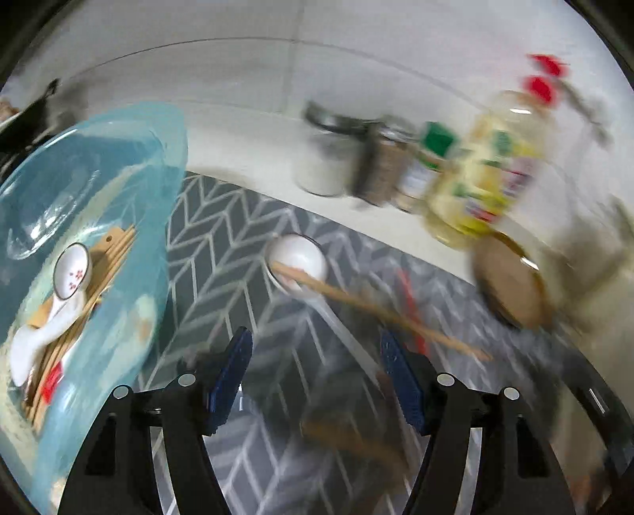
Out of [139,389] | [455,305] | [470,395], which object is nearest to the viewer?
[470,395]

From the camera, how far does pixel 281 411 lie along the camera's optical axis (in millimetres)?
139

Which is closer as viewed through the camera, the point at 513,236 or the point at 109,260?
the point at 109,260

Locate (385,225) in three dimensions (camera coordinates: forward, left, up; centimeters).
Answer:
(25.1, -7.3, 4.7)

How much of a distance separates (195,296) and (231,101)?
30.7 centimetres

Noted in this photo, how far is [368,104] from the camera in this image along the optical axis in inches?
10.01

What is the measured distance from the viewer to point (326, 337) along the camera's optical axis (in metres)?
0.173

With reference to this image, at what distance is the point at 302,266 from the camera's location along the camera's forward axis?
20.1cm

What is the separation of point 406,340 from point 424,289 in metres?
0.057

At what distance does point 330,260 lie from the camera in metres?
0.211

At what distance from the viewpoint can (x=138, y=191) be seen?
7.98 inches

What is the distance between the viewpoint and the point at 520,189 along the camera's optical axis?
7.39 inches

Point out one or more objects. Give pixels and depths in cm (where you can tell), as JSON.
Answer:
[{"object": "grey chevron mat", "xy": [222, 254], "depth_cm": 19.3}, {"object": "blue plastic basin", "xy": [167, 166]}, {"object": "wooden chopstick", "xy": [377, 313], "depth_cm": 19.1}, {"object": "white ceramic spoon", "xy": [295, 264], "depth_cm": 20.0}]

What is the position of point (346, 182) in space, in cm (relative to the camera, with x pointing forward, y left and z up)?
(26.0, -3.4, 9.7)

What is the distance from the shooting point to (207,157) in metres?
0.260

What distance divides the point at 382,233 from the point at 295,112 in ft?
0.700

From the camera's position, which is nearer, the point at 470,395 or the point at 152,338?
the point at 470,395

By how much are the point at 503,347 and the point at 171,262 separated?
332 millimetres
